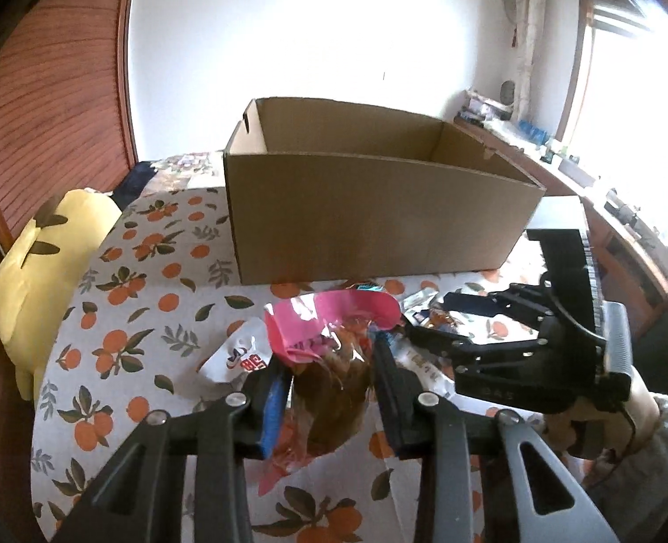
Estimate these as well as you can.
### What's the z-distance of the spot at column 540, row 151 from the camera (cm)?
124.1 cm.

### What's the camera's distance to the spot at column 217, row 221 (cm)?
29.7 cm.

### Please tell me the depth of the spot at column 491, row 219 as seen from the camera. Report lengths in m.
0.231 m.

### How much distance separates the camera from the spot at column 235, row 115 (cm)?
161.4 cm.

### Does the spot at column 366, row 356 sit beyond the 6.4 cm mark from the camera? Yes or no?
Yes.

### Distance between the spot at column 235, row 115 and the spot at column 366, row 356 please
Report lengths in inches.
79.6 in.

